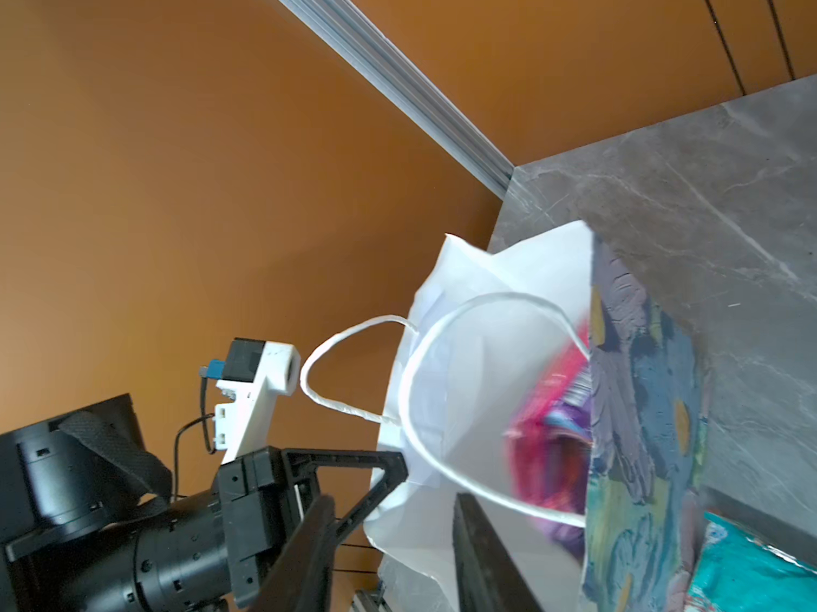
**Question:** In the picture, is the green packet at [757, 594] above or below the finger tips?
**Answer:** Below.

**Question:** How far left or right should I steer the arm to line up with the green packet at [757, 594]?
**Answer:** Right 25.0 centimeters.

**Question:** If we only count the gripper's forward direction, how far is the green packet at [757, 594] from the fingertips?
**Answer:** 8.2 centimeters.

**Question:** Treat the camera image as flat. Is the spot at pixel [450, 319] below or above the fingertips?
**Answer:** Above.

